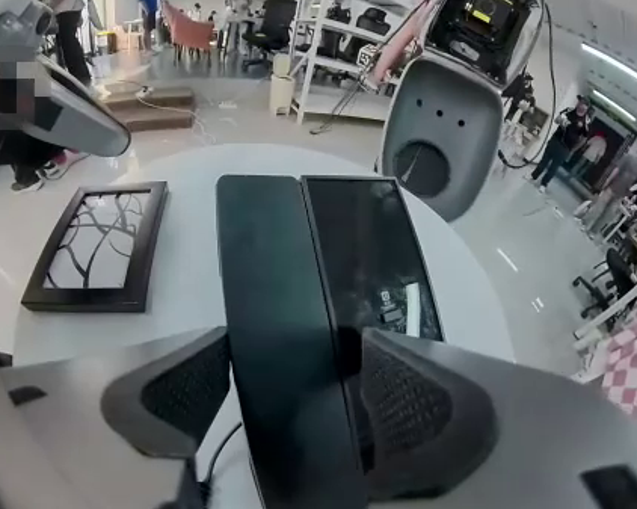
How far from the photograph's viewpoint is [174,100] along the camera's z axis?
5.378 ft

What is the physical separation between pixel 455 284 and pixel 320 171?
245 mm

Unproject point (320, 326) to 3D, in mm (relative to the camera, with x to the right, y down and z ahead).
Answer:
(1, 33, 104)

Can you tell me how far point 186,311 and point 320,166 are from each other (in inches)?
11.22

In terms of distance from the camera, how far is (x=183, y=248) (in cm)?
19.6

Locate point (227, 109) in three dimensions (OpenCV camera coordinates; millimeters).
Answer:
(-973, -1554, 2035)

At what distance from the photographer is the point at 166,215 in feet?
0.695

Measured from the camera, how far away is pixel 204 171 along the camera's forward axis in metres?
0.268

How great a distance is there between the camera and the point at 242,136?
1732 millimetres

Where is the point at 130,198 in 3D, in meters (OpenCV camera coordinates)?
(-0.206, -0.056, 0.197)

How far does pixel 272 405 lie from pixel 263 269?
60 mm

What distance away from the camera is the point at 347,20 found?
92.59 inches

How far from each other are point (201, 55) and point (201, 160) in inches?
165.86

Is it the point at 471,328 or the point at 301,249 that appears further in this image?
the point at 471,328

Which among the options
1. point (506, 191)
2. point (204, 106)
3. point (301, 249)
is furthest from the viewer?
point (506, 191)

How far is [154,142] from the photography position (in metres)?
1.457

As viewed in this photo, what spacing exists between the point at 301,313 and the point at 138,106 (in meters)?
2.614

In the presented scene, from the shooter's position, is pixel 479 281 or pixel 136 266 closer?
pixel 136 266

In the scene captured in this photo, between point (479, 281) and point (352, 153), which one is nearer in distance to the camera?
point (479, 281)

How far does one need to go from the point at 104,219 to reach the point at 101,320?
4.22 inches

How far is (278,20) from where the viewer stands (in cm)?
202.2

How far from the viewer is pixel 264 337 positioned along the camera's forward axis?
0.097m

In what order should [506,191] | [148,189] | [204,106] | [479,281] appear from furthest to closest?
[506,191] → [204,106] → [479,281] → [148,189]
